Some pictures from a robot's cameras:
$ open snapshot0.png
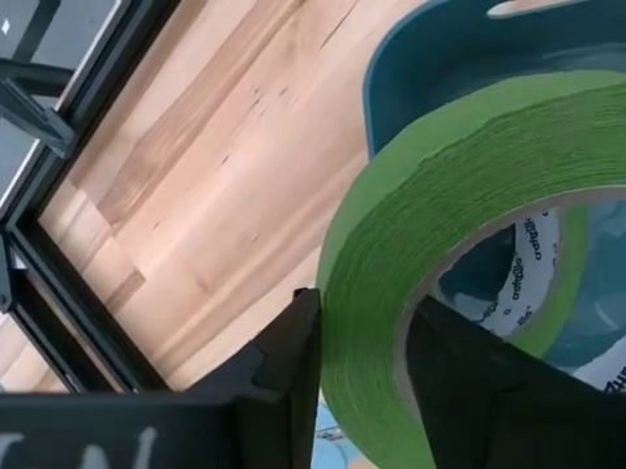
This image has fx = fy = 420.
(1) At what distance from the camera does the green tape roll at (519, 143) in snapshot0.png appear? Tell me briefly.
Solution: About 76 millimetres from the camera.
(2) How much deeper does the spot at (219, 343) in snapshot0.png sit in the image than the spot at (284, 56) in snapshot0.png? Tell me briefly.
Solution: Around 61 millimetres deeper.
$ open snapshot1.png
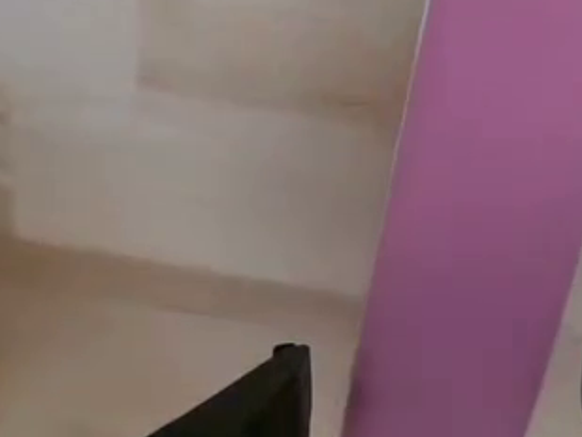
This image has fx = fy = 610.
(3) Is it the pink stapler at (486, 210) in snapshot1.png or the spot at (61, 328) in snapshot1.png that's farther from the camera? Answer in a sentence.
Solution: I'd go with the spot at (61, 328) in snapshot1.png.
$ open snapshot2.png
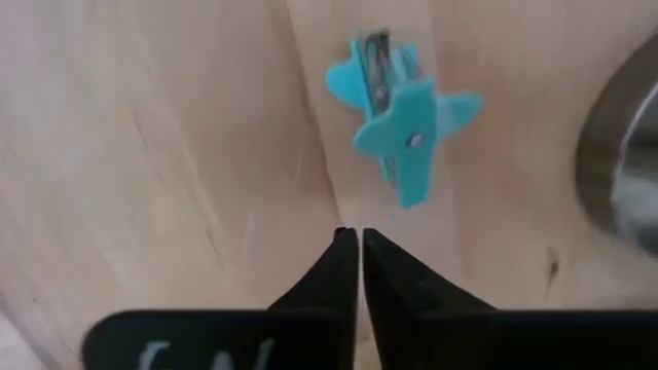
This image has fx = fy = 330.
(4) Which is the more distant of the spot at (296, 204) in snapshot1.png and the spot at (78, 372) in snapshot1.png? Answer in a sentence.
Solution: It's the spot at (78, 372) in snapshot1.png.
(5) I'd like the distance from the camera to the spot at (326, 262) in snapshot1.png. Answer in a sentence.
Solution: That's 168 millimetres.
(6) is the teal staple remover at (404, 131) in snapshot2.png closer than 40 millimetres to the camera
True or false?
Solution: false
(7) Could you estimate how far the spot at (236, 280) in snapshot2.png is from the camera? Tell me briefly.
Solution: Approximately 139 millimetres.
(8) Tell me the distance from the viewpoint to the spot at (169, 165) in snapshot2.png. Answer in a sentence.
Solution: The camera is 121 millimetres from the spot at (169, 165) in snapshot2.png.
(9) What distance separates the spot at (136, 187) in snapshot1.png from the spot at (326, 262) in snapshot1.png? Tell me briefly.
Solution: Straight line: 55 millimetres.
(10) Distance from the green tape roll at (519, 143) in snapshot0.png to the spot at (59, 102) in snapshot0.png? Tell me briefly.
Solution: 333 millimetres
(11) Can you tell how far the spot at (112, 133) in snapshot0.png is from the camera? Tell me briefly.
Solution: 323 millimetres.
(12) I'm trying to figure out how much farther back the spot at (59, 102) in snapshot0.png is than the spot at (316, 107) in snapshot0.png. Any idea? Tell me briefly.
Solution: Around 51 millimetres, I think.
